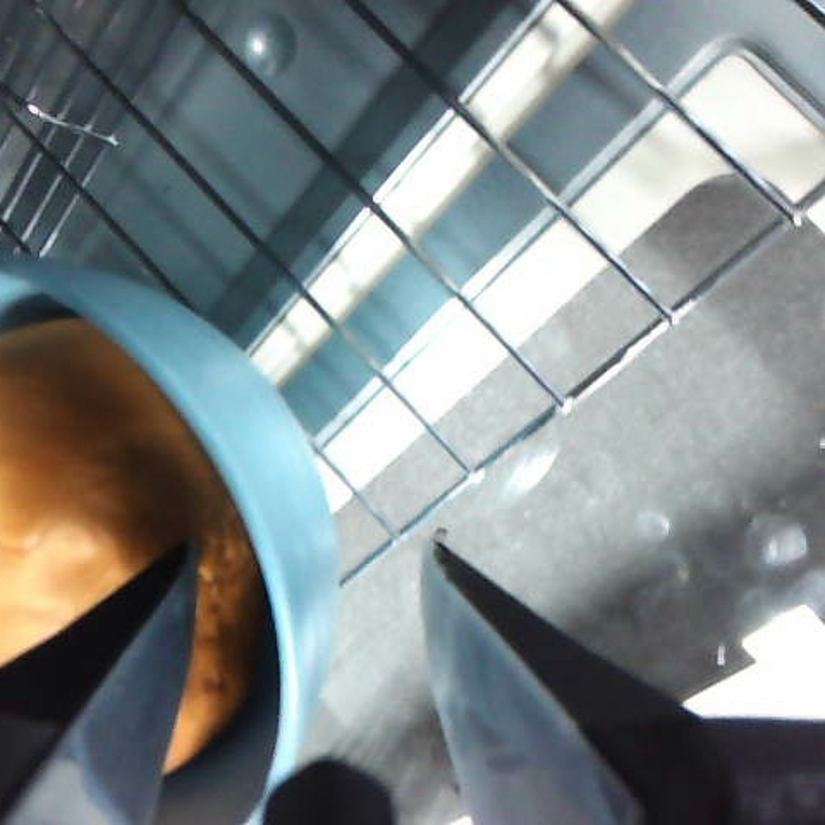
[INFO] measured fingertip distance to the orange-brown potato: 4 cm
